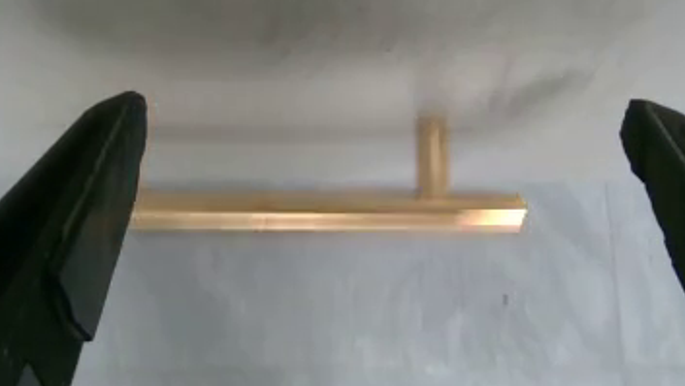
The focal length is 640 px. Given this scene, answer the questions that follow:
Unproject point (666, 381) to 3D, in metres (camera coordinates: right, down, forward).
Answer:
(0.316, 0.182, 0.626)

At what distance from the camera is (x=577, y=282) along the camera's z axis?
63.7cm

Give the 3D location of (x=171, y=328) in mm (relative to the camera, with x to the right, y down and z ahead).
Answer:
(-165, 131, 624)

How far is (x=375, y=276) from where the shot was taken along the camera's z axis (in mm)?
628

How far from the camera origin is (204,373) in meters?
0.630

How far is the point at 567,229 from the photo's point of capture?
641mm

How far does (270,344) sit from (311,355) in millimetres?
41

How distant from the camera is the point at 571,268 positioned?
63.8cm

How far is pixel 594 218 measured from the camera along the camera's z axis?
25.20 inches

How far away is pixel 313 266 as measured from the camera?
62.1 cm

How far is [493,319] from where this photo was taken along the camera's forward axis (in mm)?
633

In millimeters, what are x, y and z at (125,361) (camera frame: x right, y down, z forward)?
(-208, 161, 619)

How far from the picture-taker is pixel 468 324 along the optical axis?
63.0 cm
